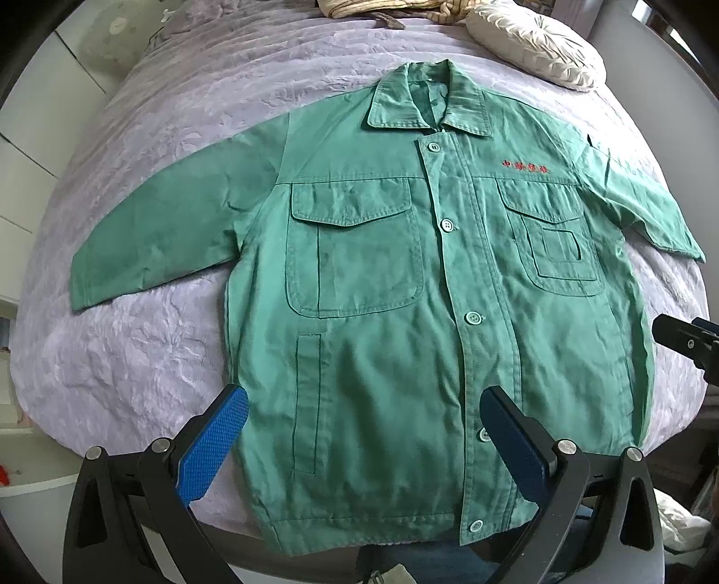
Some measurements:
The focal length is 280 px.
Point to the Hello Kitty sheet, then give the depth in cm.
not in the image
